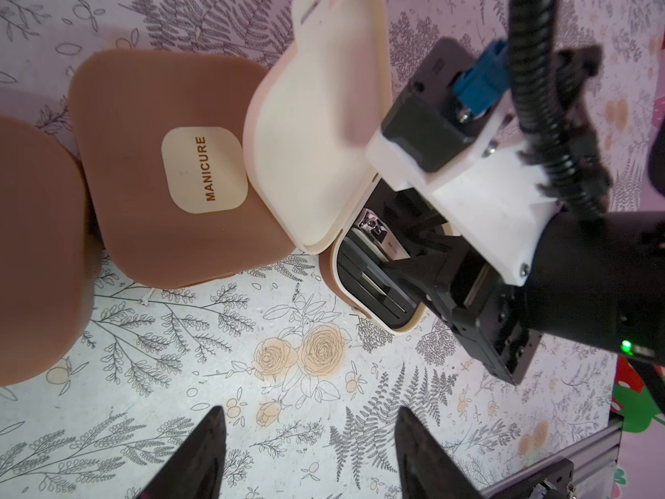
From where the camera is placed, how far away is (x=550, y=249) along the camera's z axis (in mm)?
122

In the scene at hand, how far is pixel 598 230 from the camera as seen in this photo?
11.5cm

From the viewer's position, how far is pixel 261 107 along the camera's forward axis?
0.109 m

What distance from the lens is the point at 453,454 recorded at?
29.8 cm

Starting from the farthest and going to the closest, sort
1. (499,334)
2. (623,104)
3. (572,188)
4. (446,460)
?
(623,104), (499,334), (572,188), (446,460)

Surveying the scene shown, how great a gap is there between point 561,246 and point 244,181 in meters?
0.147

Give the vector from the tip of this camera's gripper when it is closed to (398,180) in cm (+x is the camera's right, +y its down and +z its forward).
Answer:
(3.1, -7.7, 1.3)

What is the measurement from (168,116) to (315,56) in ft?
0.242

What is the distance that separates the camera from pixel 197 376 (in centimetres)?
16.7

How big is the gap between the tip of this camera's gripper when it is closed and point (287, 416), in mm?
125

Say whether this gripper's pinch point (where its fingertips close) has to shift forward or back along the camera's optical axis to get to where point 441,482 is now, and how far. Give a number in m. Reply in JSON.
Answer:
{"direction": "back", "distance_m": 0.028}

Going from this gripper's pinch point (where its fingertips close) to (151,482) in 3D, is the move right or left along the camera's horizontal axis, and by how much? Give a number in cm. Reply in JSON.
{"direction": "left", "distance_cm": 3.4}

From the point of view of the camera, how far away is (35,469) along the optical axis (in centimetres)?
12.9

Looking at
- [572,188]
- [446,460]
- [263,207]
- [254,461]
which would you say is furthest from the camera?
[254,461]

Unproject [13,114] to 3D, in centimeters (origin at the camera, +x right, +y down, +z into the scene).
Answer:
(-14.5, -5.8, 11.8)

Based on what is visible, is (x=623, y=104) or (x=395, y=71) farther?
(x=623, y=104)

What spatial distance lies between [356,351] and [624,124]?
51.7 cm

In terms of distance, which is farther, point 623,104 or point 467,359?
point 623,104

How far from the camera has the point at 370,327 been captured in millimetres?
232

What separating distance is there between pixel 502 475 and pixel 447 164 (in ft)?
1.366

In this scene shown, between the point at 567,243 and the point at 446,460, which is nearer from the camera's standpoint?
the point at 446,460

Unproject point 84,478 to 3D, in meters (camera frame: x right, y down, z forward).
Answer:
(-0.136, 0.117, 0.139)

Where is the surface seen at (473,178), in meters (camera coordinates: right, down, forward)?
(0.049, -0.023, 0.103)

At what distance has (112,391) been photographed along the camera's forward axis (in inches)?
5.72

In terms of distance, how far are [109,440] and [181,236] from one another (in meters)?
0.118

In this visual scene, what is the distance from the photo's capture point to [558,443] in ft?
1.371

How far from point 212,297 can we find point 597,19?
53.7cm
